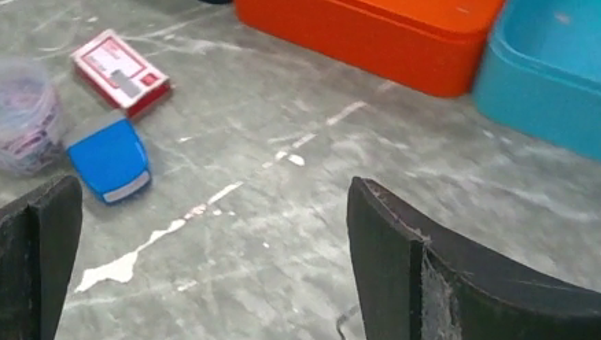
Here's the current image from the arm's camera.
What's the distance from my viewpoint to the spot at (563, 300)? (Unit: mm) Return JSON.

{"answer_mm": 74}

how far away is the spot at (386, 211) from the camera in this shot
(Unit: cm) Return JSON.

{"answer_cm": 11.6}

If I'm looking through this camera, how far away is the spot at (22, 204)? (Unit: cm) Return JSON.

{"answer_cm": 11.5}

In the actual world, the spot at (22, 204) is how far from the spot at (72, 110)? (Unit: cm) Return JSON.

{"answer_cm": 30.5}

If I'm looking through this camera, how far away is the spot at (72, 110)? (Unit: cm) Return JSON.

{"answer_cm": 39.7}

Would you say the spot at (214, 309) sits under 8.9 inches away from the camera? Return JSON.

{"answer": false}

